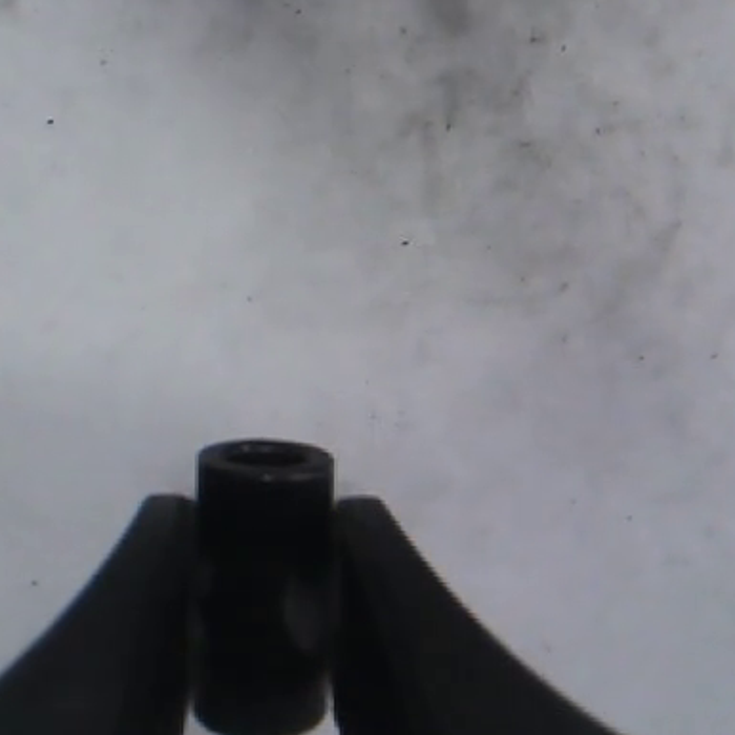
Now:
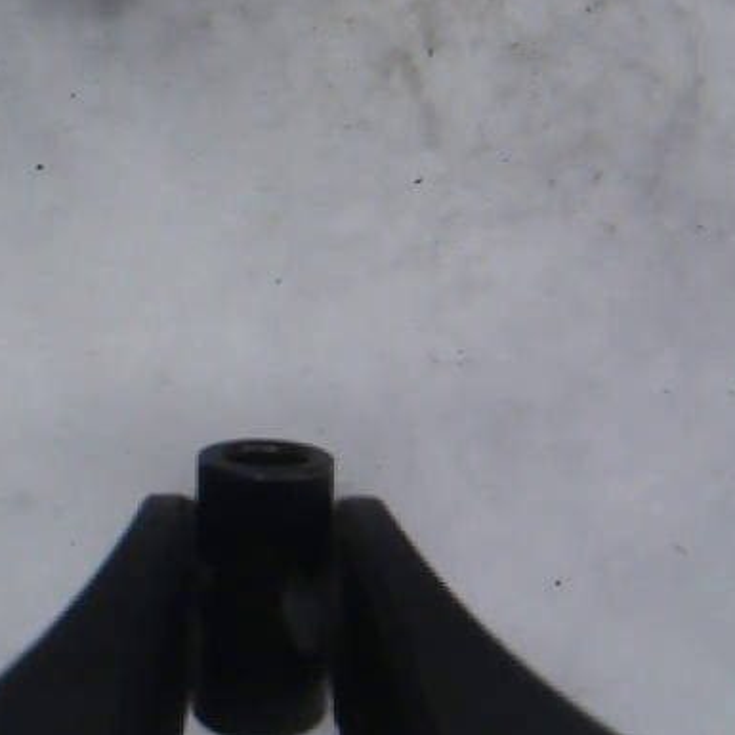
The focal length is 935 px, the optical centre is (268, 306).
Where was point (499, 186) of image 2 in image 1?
[476, 269]
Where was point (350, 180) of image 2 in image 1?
[343, 223]
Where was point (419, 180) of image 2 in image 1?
[406, 242]
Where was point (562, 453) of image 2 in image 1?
[466, 536]
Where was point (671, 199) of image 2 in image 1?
[623, 326]
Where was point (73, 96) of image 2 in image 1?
[102, 64]
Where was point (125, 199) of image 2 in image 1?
[124, 178]
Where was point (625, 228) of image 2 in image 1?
[577, 341]
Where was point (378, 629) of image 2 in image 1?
on the gripper
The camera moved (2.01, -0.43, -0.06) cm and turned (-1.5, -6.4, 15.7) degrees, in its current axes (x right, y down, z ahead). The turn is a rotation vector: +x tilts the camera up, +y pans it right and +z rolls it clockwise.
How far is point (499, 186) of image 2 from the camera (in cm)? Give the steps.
In image 1: (476, 269)
Lens distortion: small
Without the rotation = (476, 269) rotated by (1.5, 6.4, -15.7) degrees = (566, 172)
Parallax in x = 566 - 499 = 67 px
Pixels from centre = 566 - 268 = 298 px
Depth = (focal length * move right - pixels from centre * move ahead) / parallax = (935 * 2.01 - 298 * (-0.06)) / 67 = (1879.35 - (-17.88)) / 67 = 1897.23 / 67 = 28.3 cm
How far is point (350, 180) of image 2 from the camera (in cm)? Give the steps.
In image 1: (343, 223)
Lens distortion: small
Without the rotation = (343, 223) rotated by (1.5, 6.4, -15.7) degrees = (419, 165)
Parallax in x = 419 - 350 = 69 px
Pixels from centre = 419 - 268 = 151 px
Depth = (focal length * move right - pixels from centre * move ahead) / parallax = (935 * 2.01 - 151 * (-0.06)) / 69 = (1879.35 - (-9.06)) / 69 = 1888.41 / 69 = 27.4 cm
